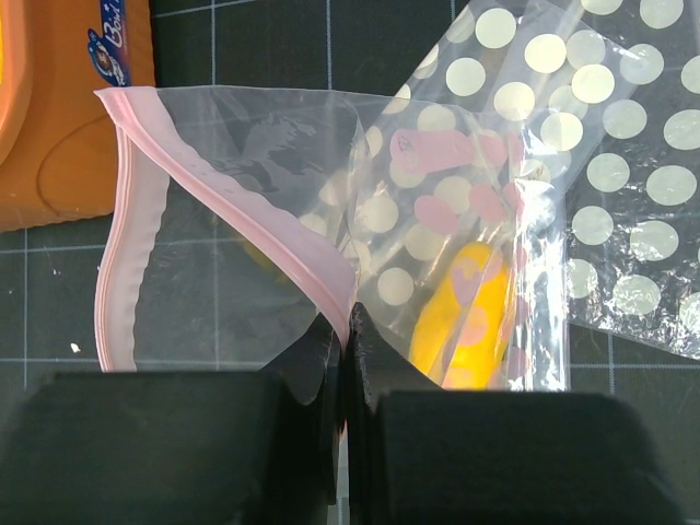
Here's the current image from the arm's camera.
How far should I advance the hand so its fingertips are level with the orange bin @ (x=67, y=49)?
about 18.6 cm

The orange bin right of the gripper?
no

